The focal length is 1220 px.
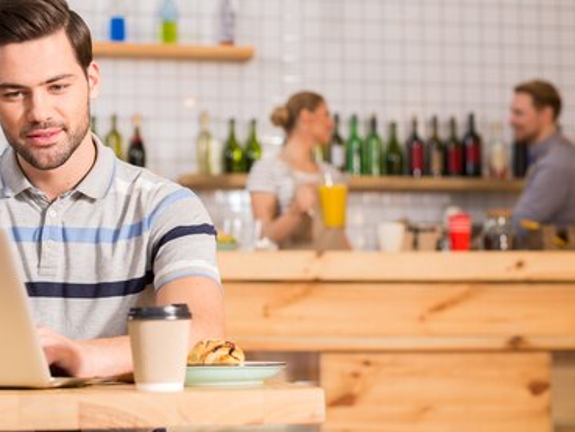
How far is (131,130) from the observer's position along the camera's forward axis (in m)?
5.24

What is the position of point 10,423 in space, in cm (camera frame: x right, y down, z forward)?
(-25, 19, 108)

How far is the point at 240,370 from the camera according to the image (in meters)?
1.28

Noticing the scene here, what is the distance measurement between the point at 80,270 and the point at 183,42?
3674 mm

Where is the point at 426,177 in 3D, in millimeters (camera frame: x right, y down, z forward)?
(610, -172, 5405)

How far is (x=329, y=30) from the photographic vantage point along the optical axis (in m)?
5.46

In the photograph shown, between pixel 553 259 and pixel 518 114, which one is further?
pixel 518 114

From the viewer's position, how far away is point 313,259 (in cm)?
313

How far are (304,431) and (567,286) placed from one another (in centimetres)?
80

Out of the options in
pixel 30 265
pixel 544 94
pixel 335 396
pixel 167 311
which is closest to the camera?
pixel 167 311

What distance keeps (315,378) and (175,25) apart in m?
2.48

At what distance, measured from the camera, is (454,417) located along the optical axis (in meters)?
3.16

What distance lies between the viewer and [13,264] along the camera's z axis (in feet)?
3.58

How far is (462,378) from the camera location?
3182mm

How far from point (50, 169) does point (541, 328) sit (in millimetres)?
1840

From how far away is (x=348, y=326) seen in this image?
314 cm

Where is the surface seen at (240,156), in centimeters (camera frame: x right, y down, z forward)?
(-20, -26, 533)

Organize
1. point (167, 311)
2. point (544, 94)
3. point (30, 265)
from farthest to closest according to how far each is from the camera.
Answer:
point (544, 94), point (30, 265), point (167, 311)

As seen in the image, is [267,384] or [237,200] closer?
[267,384]

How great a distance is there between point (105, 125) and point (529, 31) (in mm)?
1993

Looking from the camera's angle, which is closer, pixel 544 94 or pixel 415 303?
pixel 415 303

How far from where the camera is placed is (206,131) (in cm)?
525

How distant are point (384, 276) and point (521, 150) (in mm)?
2532
